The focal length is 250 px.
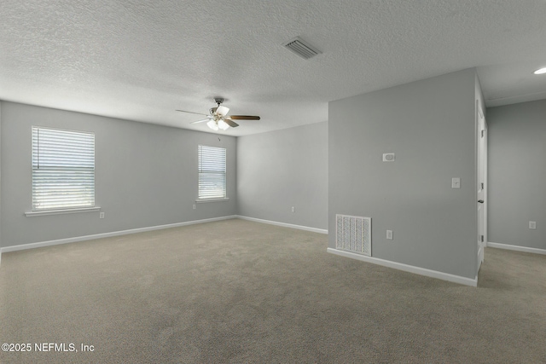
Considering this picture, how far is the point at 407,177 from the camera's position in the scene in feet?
11.0

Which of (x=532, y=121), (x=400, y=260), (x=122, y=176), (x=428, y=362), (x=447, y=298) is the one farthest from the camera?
(x=122, y=176)

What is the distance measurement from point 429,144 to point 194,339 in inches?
132

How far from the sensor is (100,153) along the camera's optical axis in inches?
200

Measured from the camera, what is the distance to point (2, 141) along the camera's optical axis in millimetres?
4070

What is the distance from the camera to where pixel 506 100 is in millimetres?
4062

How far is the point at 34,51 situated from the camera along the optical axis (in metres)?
2.45

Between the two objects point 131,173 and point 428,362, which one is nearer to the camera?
point 428,362

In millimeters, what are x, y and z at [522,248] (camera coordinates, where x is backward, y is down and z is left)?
(-4156, 1117, -4190)

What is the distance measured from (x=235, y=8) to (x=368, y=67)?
1708mm

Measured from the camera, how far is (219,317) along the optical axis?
87.7 inches

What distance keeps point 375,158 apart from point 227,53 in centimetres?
247

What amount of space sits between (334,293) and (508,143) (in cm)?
422

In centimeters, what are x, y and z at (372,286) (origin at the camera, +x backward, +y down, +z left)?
(-287, 121, -115)

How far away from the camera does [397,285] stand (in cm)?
289

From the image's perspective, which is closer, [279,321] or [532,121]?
[279,321]

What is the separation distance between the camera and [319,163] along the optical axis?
5.77 meters

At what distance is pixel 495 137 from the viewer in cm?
442

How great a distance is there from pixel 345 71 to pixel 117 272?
387 centimetres

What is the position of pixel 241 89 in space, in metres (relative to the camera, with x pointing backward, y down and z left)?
(-3.56, -1.34, 0.45)

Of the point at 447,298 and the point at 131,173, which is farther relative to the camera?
the point at 131,173

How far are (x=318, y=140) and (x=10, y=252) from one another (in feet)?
19.8

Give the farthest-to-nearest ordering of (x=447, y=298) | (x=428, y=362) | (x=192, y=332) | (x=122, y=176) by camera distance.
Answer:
1. (x=122, y=176)
2. (x=447, y=298)
3. (x=192, y=332)
4. (x=428, y=362)
